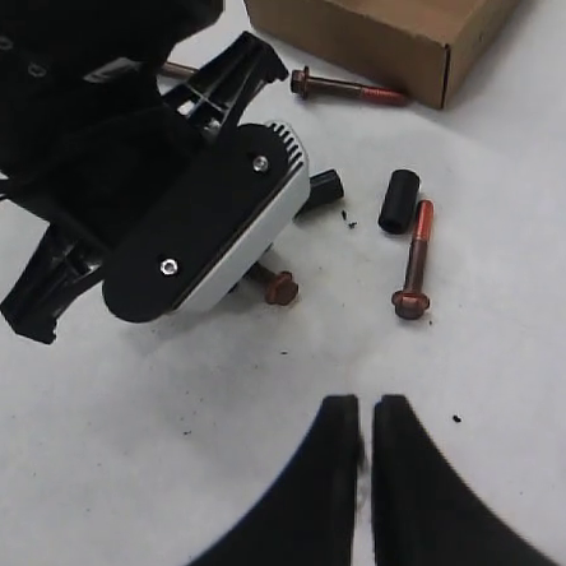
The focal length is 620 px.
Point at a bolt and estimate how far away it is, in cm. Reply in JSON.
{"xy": [417, 255], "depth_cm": 34.5}
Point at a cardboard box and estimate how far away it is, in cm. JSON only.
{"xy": [380, 31], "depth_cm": 36.4}
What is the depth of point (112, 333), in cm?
34.1
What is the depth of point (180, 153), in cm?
24.7
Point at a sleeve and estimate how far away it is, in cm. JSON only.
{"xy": [399, 199], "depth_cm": 35.5}
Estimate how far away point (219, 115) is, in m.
0.266
